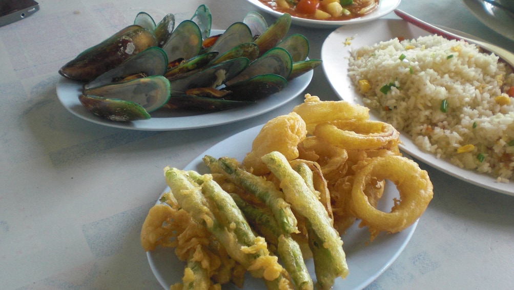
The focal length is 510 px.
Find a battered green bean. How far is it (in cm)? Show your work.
Location: (257, 189)
Endpoints: (206, 155), (297, 223)
Apparent span = √((297 − 206)² + (223 − 155)²) = 114 px
Actual span ≈ 7.7 cm
Distance = focal length × actual span ÷ apparent span = 510 × 7.7 ÷ 114 = 34.4 cm
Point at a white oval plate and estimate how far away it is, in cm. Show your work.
Location: (184, 116)
Endpoints: (68, 110), (307, 85)
Apparent span = √((307 − 68)² + (110 − 85)²) = 240 px
Actual span ≈ 21.7 cm
Distance = focal length × actual span ÷ apparent span = 510 × 21.7 ÷ 240 = 46.1 cm
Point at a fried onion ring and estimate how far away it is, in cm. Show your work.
Location: (358, 134)
Endpoints: (314, 131), (398, 137)
Apparent span = √((398 − 314)² + (137 − 131)²) = 84 px
Actual span ≈ 6.5 cm
Distance = focal length × actual span ÷ apparent span = 510 × 6.5 ÷ 84 = 39.5 cm
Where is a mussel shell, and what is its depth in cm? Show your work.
Location: (108, 54)
Endpoints: (63, 76), (152, 32)
Apparent span = √((152 − 63)² + (76 − 32)²) = 99 px
Actual span ≈ 9.3 cm
Distance = focal length × actual span ÷ apparent span = 510 × 9.3 ÷ 99 = 47.9 cm
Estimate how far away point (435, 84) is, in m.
0.490
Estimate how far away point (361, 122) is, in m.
0.415
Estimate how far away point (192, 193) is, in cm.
33.8
